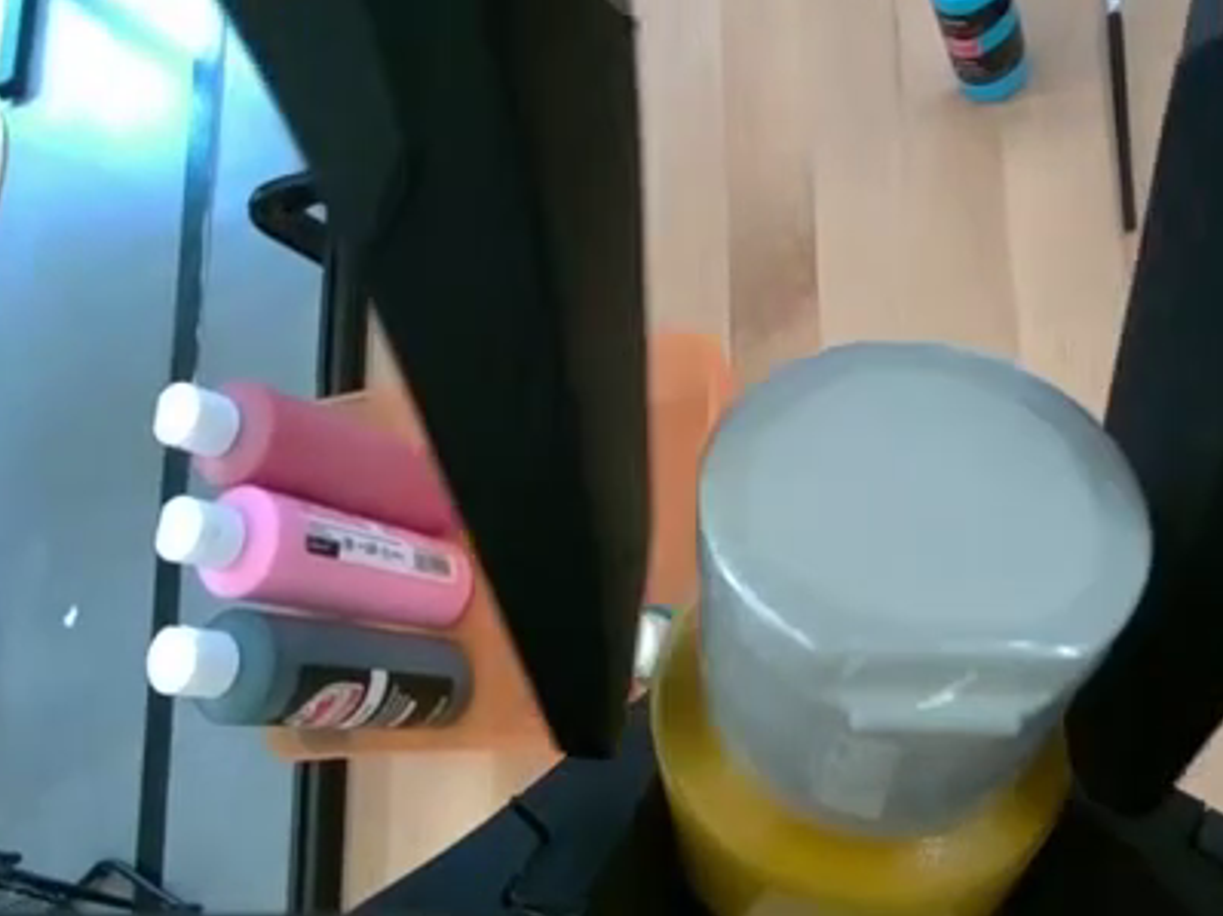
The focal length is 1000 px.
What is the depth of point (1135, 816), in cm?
7.1
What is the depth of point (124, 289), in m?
2.043
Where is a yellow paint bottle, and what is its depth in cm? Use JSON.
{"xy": [921, 500], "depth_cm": 6.0}
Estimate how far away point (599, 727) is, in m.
0.071
